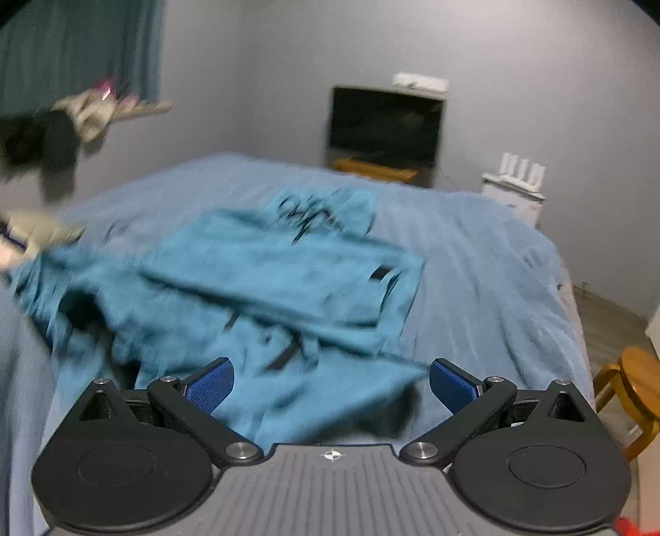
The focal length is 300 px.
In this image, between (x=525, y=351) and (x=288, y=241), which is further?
(x=288, y=241)

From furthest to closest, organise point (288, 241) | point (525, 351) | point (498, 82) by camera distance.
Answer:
point (498, 82) > point (288, 241) > point (525, 351)

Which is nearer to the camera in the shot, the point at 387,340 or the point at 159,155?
the point at 387,340

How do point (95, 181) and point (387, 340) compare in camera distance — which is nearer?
point (387, 340)

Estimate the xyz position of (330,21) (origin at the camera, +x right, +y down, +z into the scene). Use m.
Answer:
(-0.019, -1.955, 1.681)

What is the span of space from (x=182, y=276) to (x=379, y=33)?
210.3 centimetres

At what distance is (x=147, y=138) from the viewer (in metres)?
1.792

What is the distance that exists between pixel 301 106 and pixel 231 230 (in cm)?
182.5

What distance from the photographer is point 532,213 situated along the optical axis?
1.570 meters

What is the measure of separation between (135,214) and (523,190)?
6.515 ft

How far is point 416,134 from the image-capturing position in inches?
68.55

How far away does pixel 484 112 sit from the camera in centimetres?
159.5

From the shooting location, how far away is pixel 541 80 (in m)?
1.296

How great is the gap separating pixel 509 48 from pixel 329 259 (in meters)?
1.918

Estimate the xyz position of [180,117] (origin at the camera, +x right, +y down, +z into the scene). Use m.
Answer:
(-1.196, -1.306, 1.957)

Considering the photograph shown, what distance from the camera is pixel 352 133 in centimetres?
191.5

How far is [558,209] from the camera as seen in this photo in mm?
1619

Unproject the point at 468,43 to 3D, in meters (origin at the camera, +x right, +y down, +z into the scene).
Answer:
(0.881, -1.559, 1.401)

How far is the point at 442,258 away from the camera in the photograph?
748 millimetres

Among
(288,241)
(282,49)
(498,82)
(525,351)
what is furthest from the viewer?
(282,49)

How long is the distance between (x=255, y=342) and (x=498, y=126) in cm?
195.8

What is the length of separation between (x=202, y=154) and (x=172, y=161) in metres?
0.310

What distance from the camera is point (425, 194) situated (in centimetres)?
114.3
